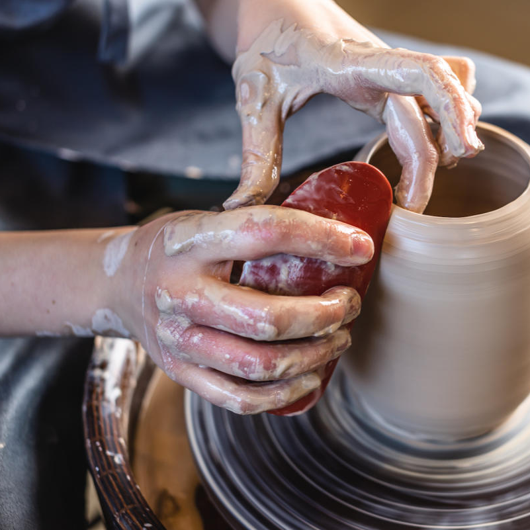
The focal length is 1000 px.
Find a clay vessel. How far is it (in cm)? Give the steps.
Location: (461, 294)
Edge pixels: (418, 435), (511, 135)
Size in pixels = sqrt((511 - 418)^2 + (435 - 135)^2) = 314 px
Physical size ≈ 13.5 cm
Depth = focal length * physical size / size in pixels = 1000 * 13.5 / 314 = 43.0 cm
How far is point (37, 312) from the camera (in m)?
0.472
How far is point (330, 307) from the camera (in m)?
0.391
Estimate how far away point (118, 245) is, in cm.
45.5
